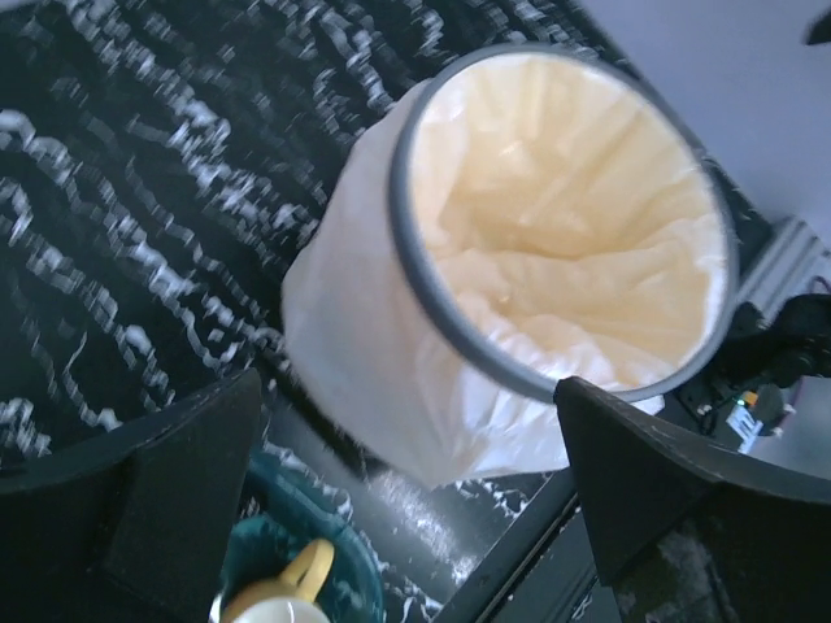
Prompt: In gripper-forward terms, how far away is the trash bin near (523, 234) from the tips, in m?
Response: About 0.292 meters along the axis.

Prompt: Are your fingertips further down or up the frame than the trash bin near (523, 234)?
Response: In the frame, the fingertips appear further down.

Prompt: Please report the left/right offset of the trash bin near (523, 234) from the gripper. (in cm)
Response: Close to 10.2 centimeters to the right.

